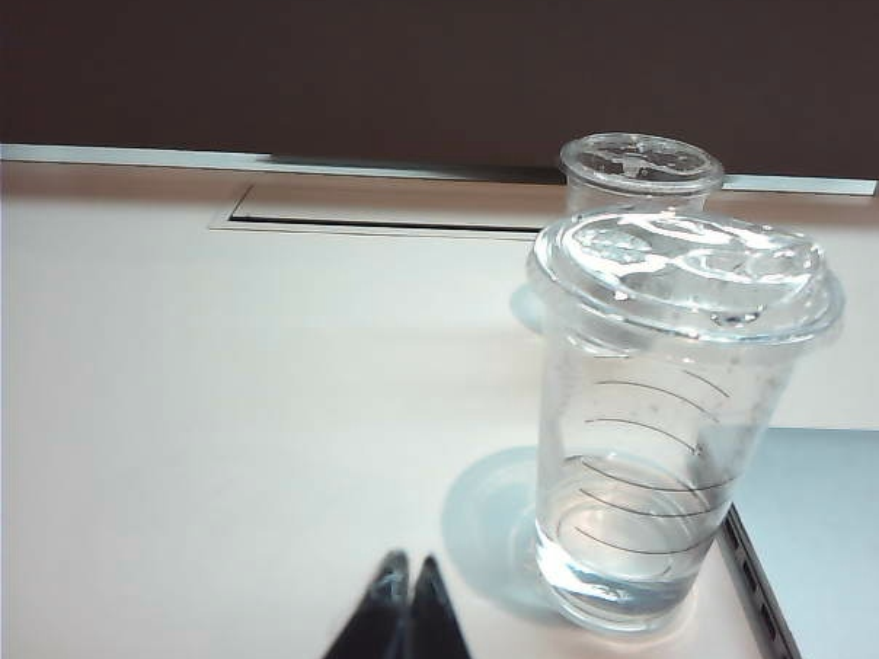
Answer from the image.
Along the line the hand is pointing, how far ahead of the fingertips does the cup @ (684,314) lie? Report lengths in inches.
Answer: 3.7 in in the pointing direction.
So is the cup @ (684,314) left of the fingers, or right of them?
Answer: I'd say right.
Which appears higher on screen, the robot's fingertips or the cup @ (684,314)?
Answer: In the picture, the cup @ (684,314) appears higher than the robot's fingertips.
